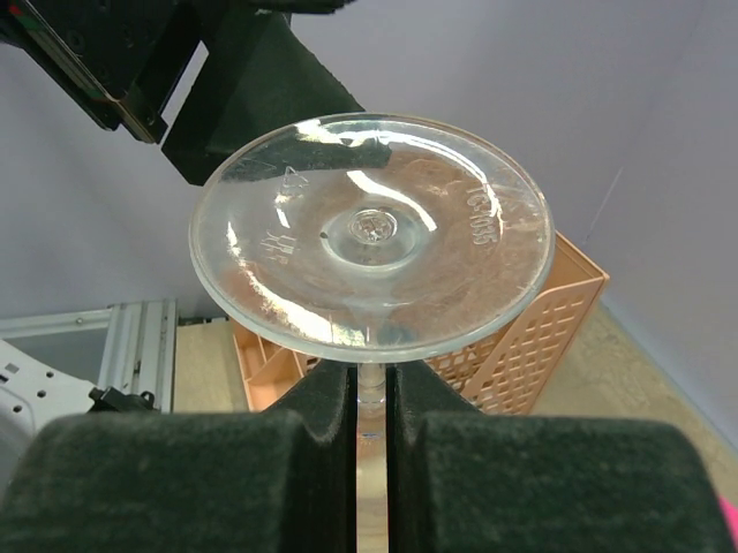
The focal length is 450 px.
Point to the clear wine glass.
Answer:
[369,229]

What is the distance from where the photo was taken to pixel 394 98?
0.587m

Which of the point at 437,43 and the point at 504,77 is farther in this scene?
the point at 504,77

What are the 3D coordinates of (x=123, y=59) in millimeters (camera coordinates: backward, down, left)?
(-132, -66, 75)

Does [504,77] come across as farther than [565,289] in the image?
Yes

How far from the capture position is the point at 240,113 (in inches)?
5.85

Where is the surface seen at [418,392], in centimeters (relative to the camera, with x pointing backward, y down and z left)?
(-8.8, 2.1, -0.8)

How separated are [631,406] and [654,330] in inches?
6.46

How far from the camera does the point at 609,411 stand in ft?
2.086

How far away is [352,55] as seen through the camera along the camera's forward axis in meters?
0.537

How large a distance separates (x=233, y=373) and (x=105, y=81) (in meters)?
0.532

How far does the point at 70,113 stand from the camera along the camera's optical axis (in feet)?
1.629

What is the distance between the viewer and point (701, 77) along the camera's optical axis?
623 millimetres

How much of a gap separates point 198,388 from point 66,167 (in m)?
0.314

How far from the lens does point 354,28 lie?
0.517 meters

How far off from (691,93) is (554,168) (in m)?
0.205

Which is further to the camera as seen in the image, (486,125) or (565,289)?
(486,125)

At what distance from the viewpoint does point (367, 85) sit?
0.566 meters
